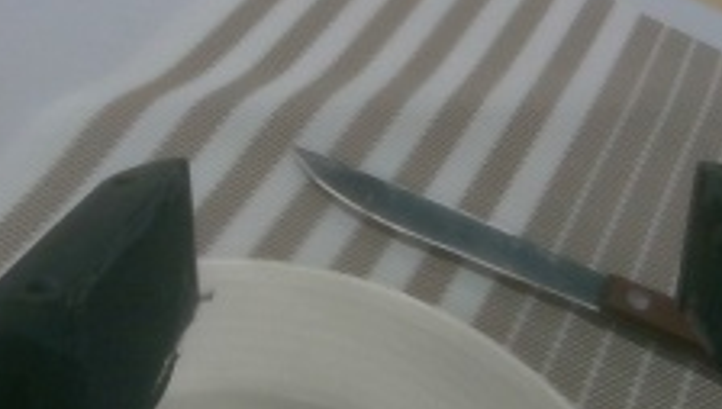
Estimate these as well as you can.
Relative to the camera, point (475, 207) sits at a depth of 9 inches.
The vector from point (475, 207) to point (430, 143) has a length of 1 inch.
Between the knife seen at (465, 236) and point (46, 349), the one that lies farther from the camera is the knife seen at (465, 236).
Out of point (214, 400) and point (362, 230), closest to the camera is point (214, 400).
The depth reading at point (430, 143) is 10 inches.
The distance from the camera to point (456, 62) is 10 inches.
